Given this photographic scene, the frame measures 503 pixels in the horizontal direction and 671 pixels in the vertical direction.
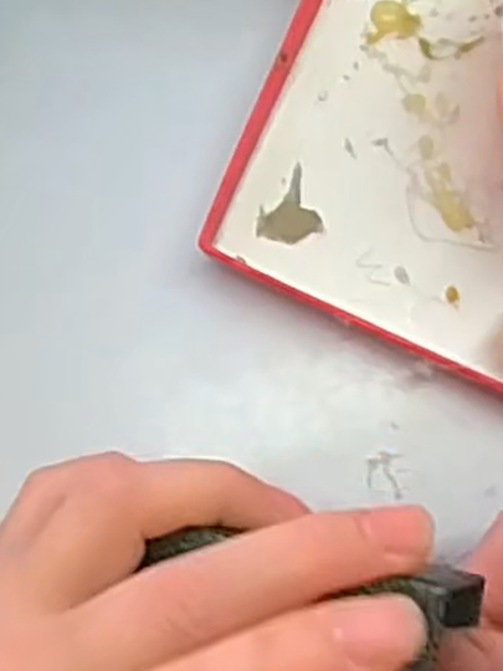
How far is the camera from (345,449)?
0.312 metres

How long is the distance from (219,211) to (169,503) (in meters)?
0.114

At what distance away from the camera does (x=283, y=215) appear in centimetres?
31.6

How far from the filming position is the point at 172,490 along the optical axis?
8.65 inches

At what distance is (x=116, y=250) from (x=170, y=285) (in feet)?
0.076

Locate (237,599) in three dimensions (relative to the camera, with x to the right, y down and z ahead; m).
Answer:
(-0.002, 0.050, 0.193)

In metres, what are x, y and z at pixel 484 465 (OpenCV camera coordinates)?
(0.074, 0.040, 0.308)

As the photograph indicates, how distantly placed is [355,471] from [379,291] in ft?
0.188

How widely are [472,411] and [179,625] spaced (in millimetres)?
149

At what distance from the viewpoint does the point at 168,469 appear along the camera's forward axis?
221 mm

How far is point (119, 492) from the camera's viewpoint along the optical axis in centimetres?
21.3

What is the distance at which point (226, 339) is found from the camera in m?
0.321

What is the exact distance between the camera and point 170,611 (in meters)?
0.192

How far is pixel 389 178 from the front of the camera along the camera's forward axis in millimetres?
316

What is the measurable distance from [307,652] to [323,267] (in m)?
0.165

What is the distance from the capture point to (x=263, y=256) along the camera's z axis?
315mm

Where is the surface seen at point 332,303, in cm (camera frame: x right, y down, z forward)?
(2.6, -1.1, 31.3)

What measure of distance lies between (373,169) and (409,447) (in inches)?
3.57
